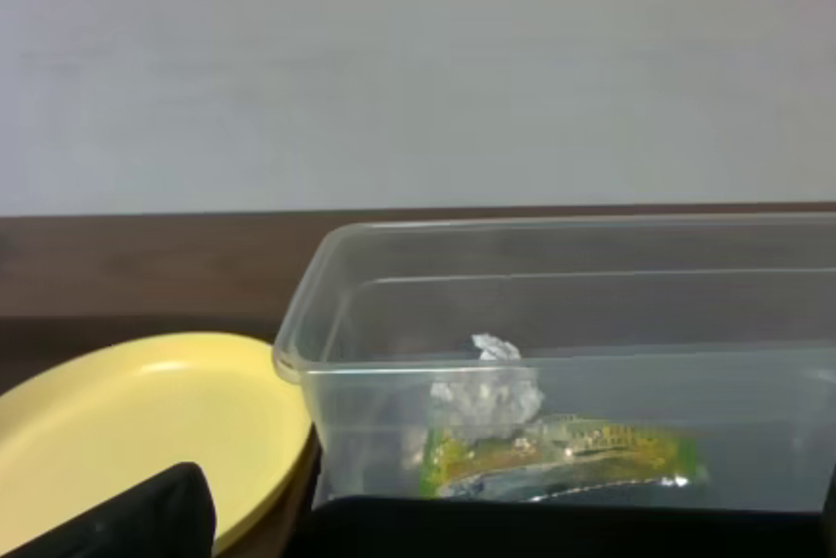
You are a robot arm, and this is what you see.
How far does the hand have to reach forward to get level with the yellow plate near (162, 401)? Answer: Around 233 millimeters
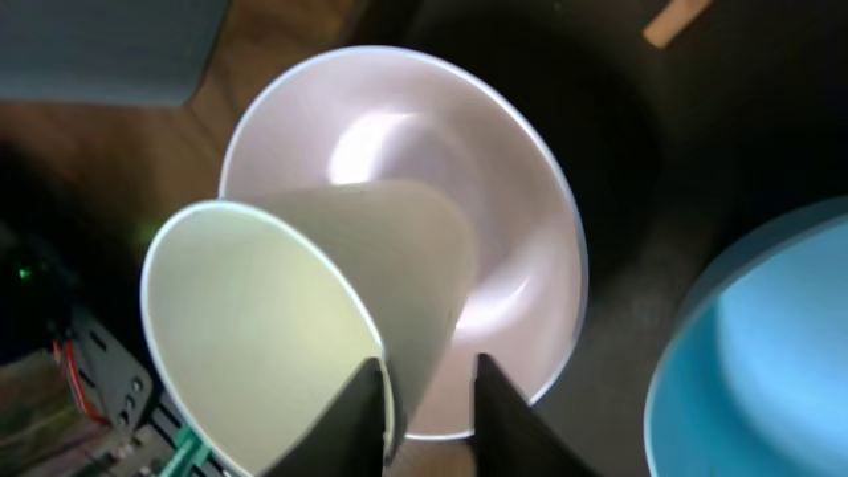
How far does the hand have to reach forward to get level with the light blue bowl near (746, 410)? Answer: Around 32 millimeters
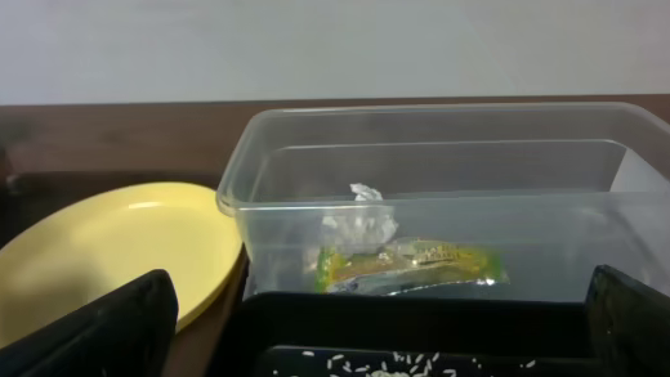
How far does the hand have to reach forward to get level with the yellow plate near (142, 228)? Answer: Around 233 millimeters
